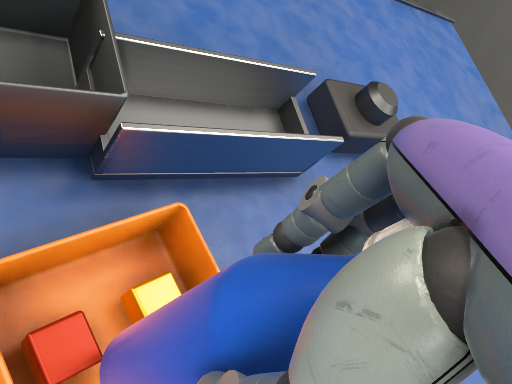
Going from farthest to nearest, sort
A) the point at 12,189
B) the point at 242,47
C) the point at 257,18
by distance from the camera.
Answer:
the point at 257,18 → the point at 242,47 → the point at 12,189

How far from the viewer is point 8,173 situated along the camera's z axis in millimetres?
329

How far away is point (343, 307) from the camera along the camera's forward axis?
8.5 centimetres

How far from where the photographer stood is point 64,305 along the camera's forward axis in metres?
0.307

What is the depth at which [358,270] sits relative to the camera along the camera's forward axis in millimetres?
86

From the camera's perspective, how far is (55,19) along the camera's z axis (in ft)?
1.264

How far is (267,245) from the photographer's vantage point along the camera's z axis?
0.179 m

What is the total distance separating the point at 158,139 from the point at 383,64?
1.804ft

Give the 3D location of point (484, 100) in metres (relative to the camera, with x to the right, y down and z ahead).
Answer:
(0.497, -0.199, 0.958)

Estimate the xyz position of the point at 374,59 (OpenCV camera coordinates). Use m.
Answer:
(0.202, -0.226, 0.751)

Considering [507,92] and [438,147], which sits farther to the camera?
[507,92]

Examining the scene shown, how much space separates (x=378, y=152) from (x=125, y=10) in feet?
1.393

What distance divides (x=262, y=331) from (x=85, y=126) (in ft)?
0.803

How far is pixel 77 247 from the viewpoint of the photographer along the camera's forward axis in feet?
0.978

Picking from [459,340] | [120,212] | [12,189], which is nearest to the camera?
[459,340]

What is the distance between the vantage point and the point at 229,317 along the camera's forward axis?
145 millimetres

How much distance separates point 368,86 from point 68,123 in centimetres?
36.9

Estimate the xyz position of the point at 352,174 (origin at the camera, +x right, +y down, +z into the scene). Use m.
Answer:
(0.031, -0.006, 0.141)

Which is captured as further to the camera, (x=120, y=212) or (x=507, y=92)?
(x=507, y=92)

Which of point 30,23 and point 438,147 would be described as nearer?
point 438,147

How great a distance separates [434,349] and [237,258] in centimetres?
34.0

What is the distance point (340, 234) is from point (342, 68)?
55.0 cm

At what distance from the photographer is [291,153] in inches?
17.15
